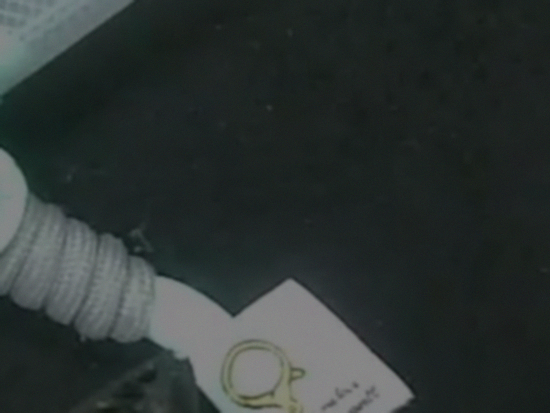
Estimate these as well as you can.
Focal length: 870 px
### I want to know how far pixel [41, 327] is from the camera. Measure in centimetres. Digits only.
14.9

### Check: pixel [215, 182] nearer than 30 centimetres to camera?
yep

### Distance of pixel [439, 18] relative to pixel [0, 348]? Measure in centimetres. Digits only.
9.8

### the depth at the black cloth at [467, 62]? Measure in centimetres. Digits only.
16.6

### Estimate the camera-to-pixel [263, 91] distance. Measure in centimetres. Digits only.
15.7

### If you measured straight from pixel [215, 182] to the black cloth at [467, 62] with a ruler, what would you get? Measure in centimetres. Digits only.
5.3

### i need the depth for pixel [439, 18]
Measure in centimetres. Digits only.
16.4

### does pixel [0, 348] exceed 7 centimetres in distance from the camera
yep

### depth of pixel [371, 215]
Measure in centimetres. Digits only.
16.3

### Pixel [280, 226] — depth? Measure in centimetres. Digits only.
15.9

